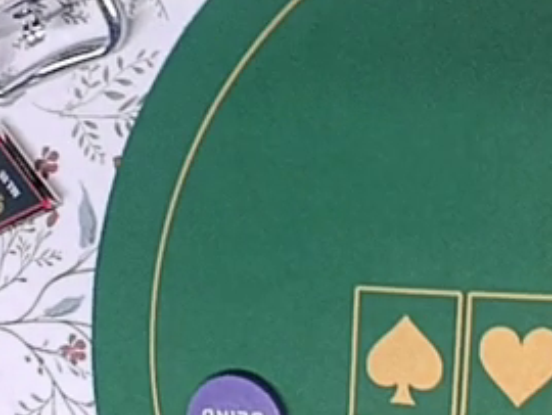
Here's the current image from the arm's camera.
The actual distance between the surface at (258, 62) and the surface at (295, 88) is close to 0.9 inches.
Of the surface at (510, 199) and the surface at (258, 62), nearest the camera position is the surface at (510, 199).
The distance of the surface at (452, 146) from the surface at (193, 236) is about 4.7 inches.
The surface at (193, 236) sits 12.1 inches from the camera.
Measured in 3D, the distance from the surface at (319, 397) to the surface at (93, 72) is 7.6 inches.
Looking at the surface at (93, 72) and the surface at (319, 397), what sits nearer the lens is the surface at (319, 397).
The surface at (452, 146) is at a depth of 10.3 inches.
The surface at (295, 88) sits 11.5 inches from the camera.
